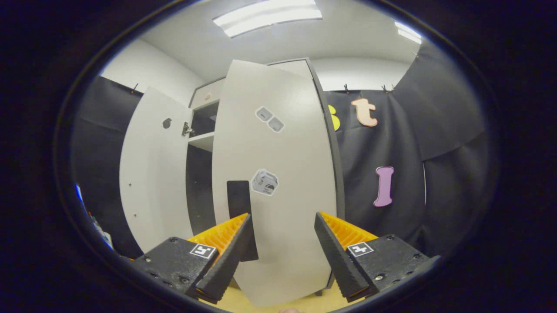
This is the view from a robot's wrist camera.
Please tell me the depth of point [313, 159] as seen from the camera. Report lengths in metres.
About 0.273 m.

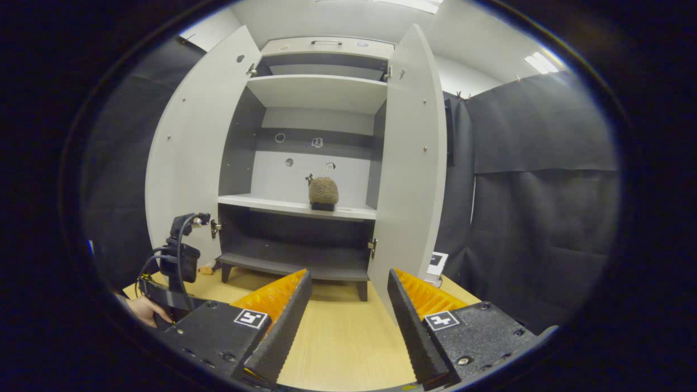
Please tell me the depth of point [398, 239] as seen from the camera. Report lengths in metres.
About 0.301 m.

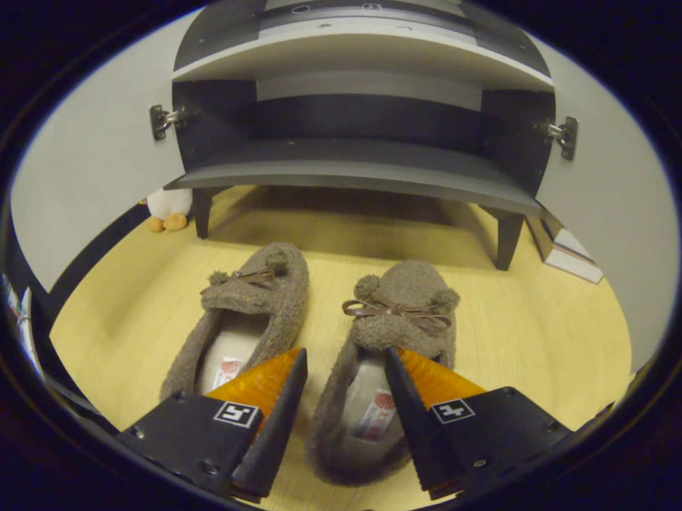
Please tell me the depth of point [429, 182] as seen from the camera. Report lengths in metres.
About 0.188 m.

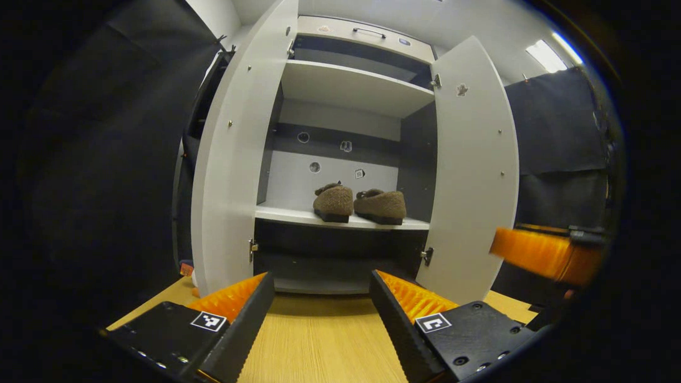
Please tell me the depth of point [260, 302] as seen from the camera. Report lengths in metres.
About 0.109 m.

